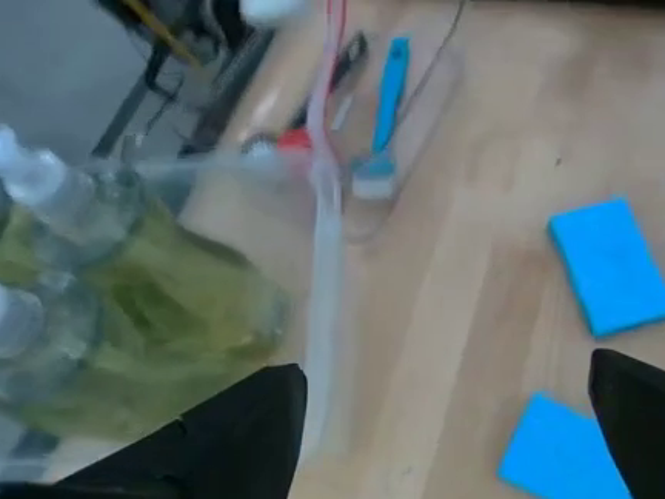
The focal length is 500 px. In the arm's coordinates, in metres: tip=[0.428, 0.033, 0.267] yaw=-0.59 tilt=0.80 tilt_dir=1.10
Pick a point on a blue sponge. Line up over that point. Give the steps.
Blue sponge: pixel (621, 290)
Going straight down, the gripper lands at: (461, 471)
Offset right in the image ≈ 0.125 m
Offset up in the image ≈ 0.122 m
Image right, in the arm's axes = (cos(yaw), sin(yaw)) = (cos(-0.59), sin(-0.59)) = (0.831, -0.556)
Image up, in the arm's axes = (-sin(yaw), cos(yaw)) = (0.556, 0.831)
Move = offset right · image right + offset up · image up = 0.125 · (0.831, -0.556) + 0.122 · (0.556, 0.831) = (0.172, 0.032) m
New position = tip + move = (0.428, 0.033) + (0.172, 0.032) = (0.600, 0.065) m
Length of the move = √(0.172² + 0.032²) = 0.175 m
Lined up already (within 0.02 m)? 0.175 ≥ 0.02, so no
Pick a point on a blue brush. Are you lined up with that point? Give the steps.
Blue brush: pixel (374, 170)
Going straight down, the gripper lands at: (461, 471)
Offset right in the image ≈ -0.060 m
Offset up in the image ≈ 0.241 m
Image right, in the arm's axes = (cos(yaw), sin(yaw)) = (cos(-0.59), sin(-0.59)) = (0.831, -0.556)
Image up, in the arm's axes = (-sin(yaw), cos(yaw)) = (0.556, 0.831)
Move = offset right · image right + offset up · image up = -0.060 · (0.831, -0.556) + 0.241 · (0.556, 0.831) = (0.084, 0.234) m
New position = tip + move = (0.428, 0.033) + (0.084, 0.234) = (0.512, 0.267) m
Length of the move = √(0.084² + 0.234²) = 0.249 m
Lined up (within 0.02 m)? 0.249 ≥ 0.02, so no
